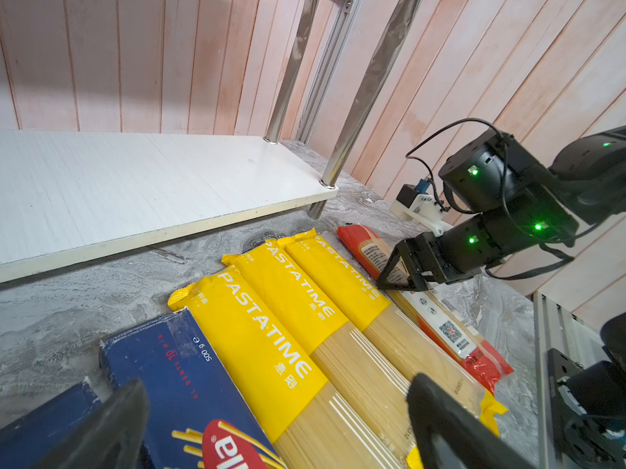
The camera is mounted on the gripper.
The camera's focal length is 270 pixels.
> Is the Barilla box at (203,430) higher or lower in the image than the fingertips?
Lower
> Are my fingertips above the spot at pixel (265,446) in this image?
Yes
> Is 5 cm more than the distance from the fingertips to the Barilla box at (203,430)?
No
